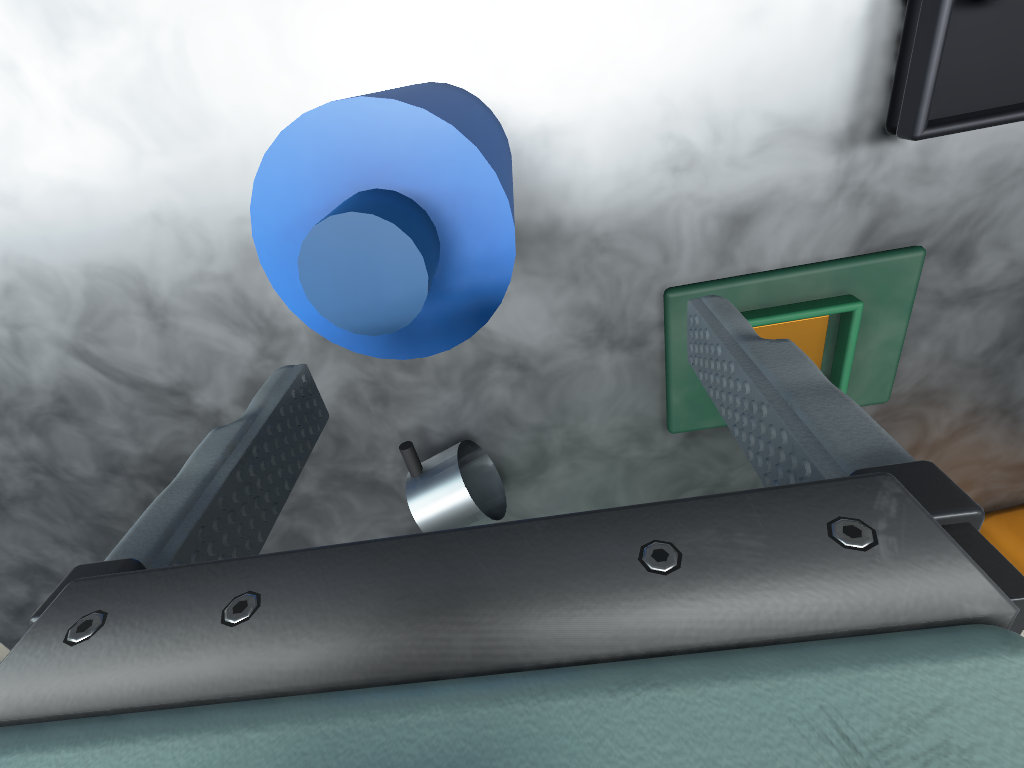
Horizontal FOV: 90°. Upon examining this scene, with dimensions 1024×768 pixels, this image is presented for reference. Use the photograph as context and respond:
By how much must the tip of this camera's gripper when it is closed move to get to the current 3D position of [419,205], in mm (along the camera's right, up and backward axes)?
(-30, 59, -36)

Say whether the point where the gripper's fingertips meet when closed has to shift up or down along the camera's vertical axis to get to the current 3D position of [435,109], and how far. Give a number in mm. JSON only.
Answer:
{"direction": "up", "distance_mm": 92}

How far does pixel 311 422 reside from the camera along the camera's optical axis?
0.491 feet

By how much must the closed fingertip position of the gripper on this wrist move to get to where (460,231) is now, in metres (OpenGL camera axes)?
(-0.015, 0.051, -0.041)

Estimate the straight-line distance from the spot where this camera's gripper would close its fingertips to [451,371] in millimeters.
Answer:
286

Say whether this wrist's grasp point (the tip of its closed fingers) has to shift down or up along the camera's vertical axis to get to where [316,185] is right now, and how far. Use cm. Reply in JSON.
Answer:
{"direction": "up", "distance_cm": 6.5}

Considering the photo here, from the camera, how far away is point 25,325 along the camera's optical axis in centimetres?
40.9

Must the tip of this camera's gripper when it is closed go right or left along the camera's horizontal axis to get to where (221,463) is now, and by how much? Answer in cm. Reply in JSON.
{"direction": "left", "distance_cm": 6.0}

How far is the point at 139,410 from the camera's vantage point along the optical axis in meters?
0.453

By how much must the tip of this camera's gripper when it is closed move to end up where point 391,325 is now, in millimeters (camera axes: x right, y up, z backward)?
(-37, 13, -23)

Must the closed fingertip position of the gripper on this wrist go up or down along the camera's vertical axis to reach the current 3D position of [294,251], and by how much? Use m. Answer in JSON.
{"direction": "up", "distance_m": 0.044}

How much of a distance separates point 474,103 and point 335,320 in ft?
0.578

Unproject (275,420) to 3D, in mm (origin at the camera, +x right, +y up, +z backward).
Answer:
(-60, -9, -131)

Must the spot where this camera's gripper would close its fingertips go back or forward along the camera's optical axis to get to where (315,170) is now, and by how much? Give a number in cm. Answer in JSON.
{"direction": "forward", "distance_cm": 2.9}

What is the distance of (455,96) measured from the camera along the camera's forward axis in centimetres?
25.9

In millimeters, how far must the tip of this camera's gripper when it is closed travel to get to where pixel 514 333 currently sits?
266

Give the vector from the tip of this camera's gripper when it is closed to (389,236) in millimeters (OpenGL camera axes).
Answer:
(-34, 39, -7)

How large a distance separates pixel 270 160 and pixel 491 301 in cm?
9.3

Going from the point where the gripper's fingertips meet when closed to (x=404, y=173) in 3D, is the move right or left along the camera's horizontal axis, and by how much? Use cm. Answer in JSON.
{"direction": "left", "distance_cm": 3.4}

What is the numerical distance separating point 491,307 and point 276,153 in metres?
0.094
